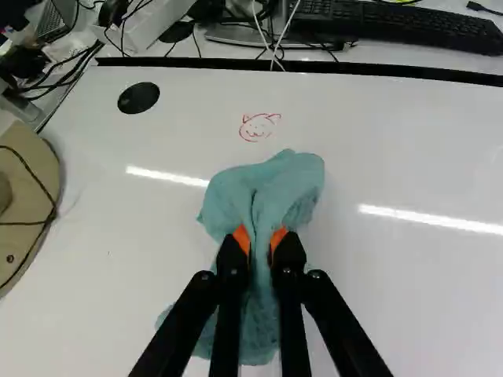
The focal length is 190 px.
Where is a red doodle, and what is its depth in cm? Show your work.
Position in the image: (258, 128)
Opposite edges: (239, 128), (274, 128)
Size in the image = 274 - 239 = 35 px
Real size ≈ 6.3 cm
Depth = focal length × real size / size in the image = 190 × 6.3 / 35 = 34.2 cm
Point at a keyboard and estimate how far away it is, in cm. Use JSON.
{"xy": [409, 25], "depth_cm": 35.7}
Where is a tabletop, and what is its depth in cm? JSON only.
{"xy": [409, 188], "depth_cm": 26.6}
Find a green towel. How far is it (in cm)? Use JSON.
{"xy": [271, 188], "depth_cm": 15.0}
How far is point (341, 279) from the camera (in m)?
0.228
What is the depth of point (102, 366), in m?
0.211
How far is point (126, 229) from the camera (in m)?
0.277
